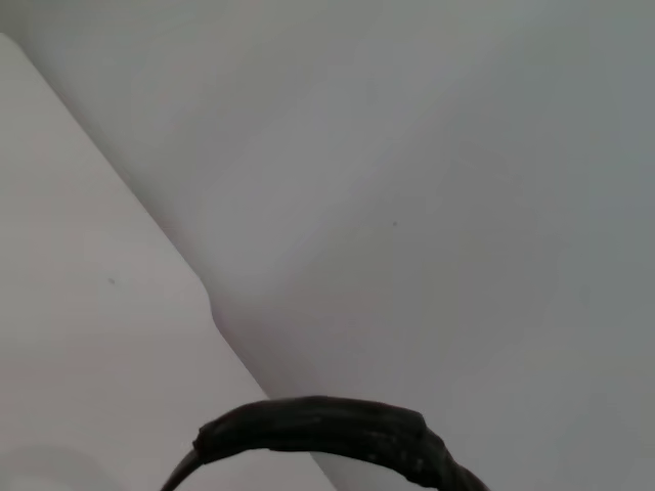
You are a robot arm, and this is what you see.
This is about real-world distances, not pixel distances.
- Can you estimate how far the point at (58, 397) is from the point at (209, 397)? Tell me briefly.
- 4.5 in or so.
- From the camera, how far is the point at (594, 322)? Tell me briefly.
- Somewhere near 15.9 in.
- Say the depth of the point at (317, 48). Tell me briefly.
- 20.2 in from the camera.
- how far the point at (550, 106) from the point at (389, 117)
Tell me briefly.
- The distance is about 4.6 in.
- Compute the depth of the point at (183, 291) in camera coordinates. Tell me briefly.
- About 20.1 in from the camera.
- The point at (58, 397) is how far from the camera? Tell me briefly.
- I'd estimate 13.0 in.
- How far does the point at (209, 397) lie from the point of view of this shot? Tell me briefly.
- Close to 16.7 in.
